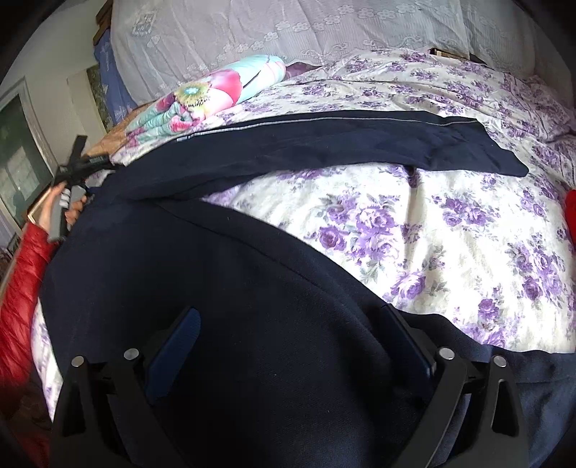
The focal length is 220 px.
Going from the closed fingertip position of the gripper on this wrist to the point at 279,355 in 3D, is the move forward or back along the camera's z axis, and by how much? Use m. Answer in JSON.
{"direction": "back", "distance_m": 0.030}

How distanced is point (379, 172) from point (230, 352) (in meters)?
0.185

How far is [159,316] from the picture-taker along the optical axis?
0.402 ft

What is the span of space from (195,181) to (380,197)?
6.75 inches

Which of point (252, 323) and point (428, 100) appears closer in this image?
point (252, 323)

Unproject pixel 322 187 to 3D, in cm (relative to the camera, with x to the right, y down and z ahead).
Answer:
(2.8, -4.8, 17.8)

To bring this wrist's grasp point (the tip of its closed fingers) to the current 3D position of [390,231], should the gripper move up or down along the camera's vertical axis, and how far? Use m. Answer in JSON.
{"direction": "up", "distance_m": 0.046}

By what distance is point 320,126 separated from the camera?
277mm

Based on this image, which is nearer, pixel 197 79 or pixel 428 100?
pixel 428 100

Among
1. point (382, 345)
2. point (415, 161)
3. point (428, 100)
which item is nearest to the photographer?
point (382, 345)

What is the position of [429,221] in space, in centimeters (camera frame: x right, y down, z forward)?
(10.1, -1.6, 13.7)

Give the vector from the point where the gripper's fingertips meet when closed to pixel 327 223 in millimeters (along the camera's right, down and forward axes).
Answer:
(26, -51, 23)

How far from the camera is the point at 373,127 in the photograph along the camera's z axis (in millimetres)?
242

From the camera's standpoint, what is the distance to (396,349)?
0.085m

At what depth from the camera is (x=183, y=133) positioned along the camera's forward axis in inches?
16.09

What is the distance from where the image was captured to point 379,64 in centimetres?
38.0

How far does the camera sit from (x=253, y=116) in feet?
1.274

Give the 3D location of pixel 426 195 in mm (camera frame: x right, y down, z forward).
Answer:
(112, -40, 153)

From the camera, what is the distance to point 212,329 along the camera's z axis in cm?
11.3

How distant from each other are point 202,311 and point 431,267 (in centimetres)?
14.3

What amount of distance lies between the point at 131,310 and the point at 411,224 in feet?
0.712

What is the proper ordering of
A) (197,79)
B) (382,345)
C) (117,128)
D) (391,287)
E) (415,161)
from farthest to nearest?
(117,128)
(197,79)
(415,161)
(391,287)
(382,345)

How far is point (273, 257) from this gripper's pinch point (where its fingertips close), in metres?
0.032

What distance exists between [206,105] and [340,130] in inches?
12.89

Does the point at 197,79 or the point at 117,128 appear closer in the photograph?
the point at 197,79

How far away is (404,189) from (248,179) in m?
0.146

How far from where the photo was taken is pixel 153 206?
209mm
